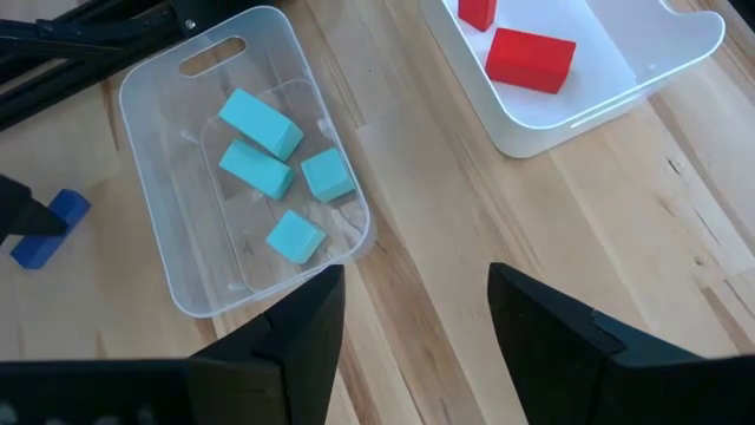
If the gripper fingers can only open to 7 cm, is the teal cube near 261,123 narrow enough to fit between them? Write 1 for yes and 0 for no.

1

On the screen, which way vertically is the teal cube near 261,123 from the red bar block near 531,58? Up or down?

down

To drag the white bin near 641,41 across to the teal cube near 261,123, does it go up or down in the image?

down

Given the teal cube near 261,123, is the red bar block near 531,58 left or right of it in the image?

right

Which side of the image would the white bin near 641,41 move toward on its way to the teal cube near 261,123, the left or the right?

left

